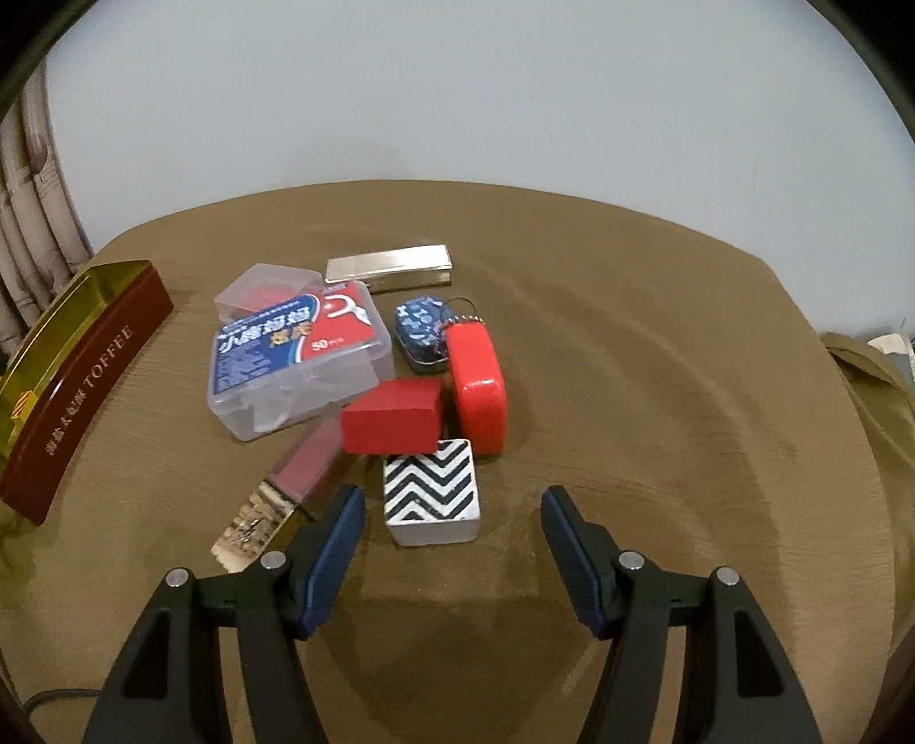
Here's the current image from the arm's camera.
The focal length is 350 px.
Operator: Given that the black-and-white zigzag block at pixel 429,491 won't move, must the gold-capped tube at pixel 285,491 go left or right to reach it?
Robot: right
Operator: From the camera's view, to reach the gold-capped tube at pixel 285,491, which way must the red oblong case at pixel 476,385 travel horizontally?
Robot: left
Operator: The gold-capped tube at pixel 285,491 doesn't move, so does the silver bar at pixel 389,267 have to travel farther from the camera or closer to the camera to get to it?
Robot: closer
Operator: Looking at the frame, which way is the black-and-white zigzag block at pixel 429,491 from the silver bar at pixel 389,267, up or down?
Robot: down
